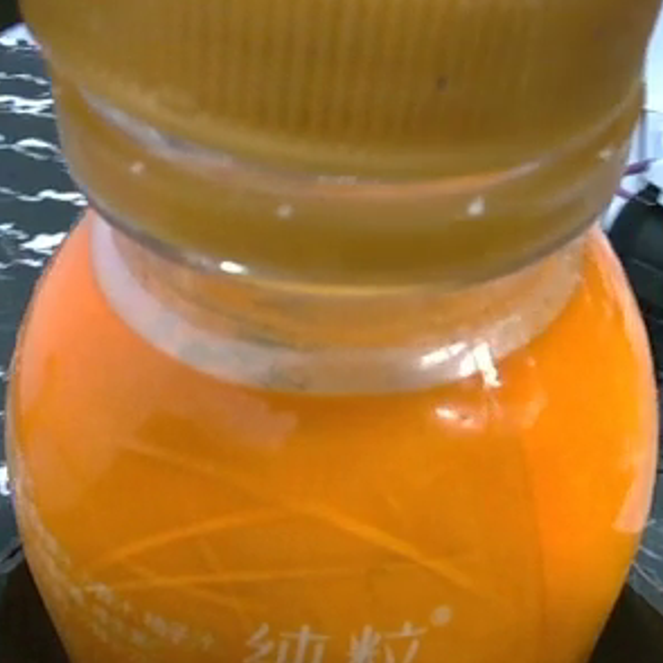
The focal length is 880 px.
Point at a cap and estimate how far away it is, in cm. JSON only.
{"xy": [382, 10], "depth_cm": 4.6}
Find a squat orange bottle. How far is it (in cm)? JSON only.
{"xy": [332, 409], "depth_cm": 6.5}
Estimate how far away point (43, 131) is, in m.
0.757
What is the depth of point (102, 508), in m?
0.071
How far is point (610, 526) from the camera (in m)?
0.078
